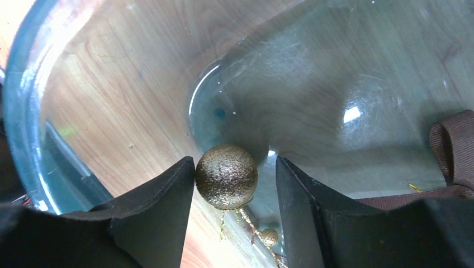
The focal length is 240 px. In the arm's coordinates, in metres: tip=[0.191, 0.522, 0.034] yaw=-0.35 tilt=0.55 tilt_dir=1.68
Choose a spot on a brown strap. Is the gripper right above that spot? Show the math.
Brown strap: pixel (453, 151)
Going straight down, the gripper lands at: (225, 161)
Gap right in the picture ≈ 0.115 m
Gap up in the picture ≈ 0.021 m
Picture right, in the arm's axes = (cos(yaw), sin(yaw)) = (cos(-0.35), sin(-0.35)) = (0.939, -0.343)
Picture up, in the arm's axes = (-sin(yaw), cos(yaw)) = (0.343, 0.939)
Move = gap right · picture right + gap up · picture up = 0.115 · (0.939, -0.343) + 0.021 · (0.343, 0.939) = (0.115, -0.020) m
Goal = tip + move = (0.191, 0.522) + (0.115, -0.020) = (0.306, 0.502) m
Distance to move = √(0.115² + (-0.020)²) = 0.117 m
Lined up (within 0.02 m)? 0.117 ≥ 0.02, so no
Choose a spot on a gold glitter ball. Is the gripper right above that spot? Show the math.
Gold glitter ball: pixel (226, 176)
Going straight down, the gripper lands at: (225, 161)
Gap right in the picture ≈ 0.007 m
Gap up in the picture ≈ 0.002 m
Picture right, in the arm's axes = (cos(yaw), sin(yaw)) = (cos(-0.35), sin(-0.35)) = (0.939, -0.343)
Picture up, in the arm's axes = (-sin(yaw), cos(yaw)) = (0.343, 0.939)
Move = gap right · picture right + gap up · picture up = 0.007 · (0.939, -0.343) + 0.002 · (0.343, 0.939) = (0.007, -0.001) m
Goal = tip + move = (0.191, 0.522) + (0.007, -0.001) = (0.198, 0.521) m
Distance to move = √(0.007² + (-0.001)²) = 0.007 m
Lined up (within 0.02 m)? 0.007 < 0.02, so yes
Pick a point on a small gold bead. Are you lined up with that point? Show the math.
Small gold bead: pixel (270, 236)
Going straight down, the gripper lands at: (225, 161)
Gap right in the picture ≈ 0.029 m
Gap up in the picture ≈ -0.066 m
Picture right, in the arm's axes = (cos(yaw), sin(yaw)) = (cos(-0.35), sin(-0.35)) = (0.939, -0.343)
Picture up, in the arm's axes = (-sin(yaw), cos(yaw)) = (0.343, 0.939)
Move = gap right · picture right + gap up · picture up = 0.029 · (0.939, -0.343) + (-0.066) · (0.343, 0.939) = (0.005, -0.072) m
Goal = tip + move = (0.191, 0.522) + (0.005, -0.072) = (0.196, 0.450) m
Distance to move = √(0.005² + (-0.072)²) = 0.072 m
Lined up (within 0.02 m)? 0.072 ≥ 0.02, so no
